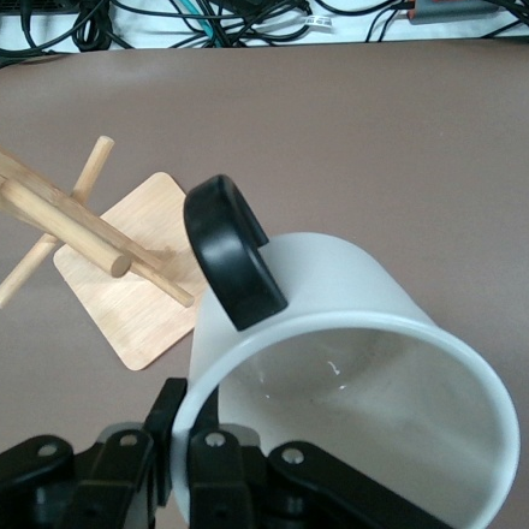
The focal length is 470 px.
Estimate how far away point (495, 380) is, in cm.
11.9
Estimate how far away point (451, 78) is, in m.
0.509
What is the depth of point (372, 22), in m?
0.539
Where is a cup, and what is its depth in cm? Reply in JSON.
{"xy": [315, 348], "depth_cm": 20.2}
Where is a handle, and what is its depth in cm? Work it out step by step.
Position in the image: (225, 231)
Endpoints: (198, 186), (268, 316)
Size in pixels = √((268 - 198)² + (316 - 186)²) = 148 px
True size ≈ 3.7 cm
Distance from the camera = focal length × true size / size in pixels = 470 × 3.7 / 148 = 11.8 cm
